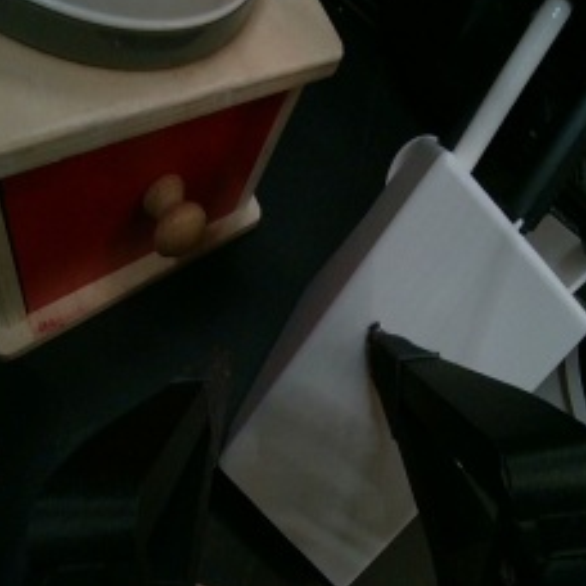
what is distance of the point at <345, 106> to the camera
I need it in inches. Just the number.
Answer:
12.9
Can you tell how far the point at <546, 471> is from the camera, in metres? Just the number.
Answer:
0.072
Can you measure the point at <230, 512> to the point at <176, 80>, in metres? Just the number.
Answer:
0.147
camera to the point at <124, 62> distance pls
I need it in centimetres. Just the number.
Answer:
11.3
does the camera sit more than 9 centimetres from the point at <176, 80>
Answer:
Yes
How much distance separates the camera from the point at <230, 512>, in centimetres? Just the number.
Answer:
19.4
